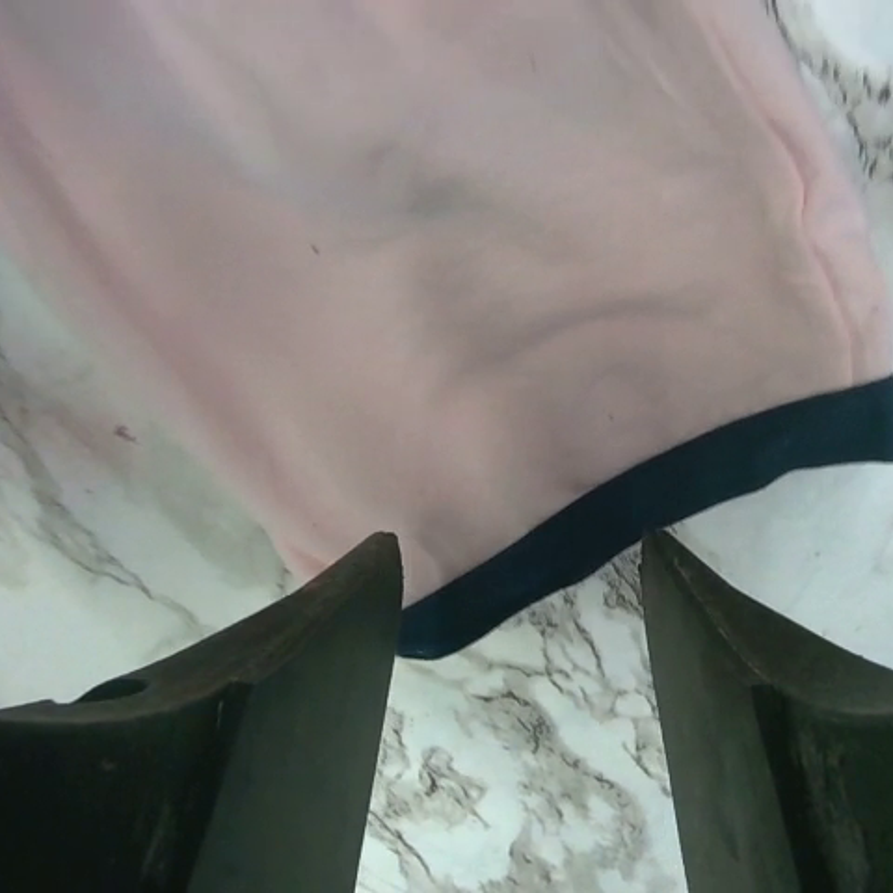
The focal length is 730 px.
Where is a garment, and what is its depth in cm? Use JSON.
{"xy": [503, 283], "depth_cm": 15.5}
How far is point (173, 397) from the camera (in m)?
0.17
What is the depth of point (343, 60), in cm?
14.0
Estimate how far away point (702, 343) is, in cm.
15.7
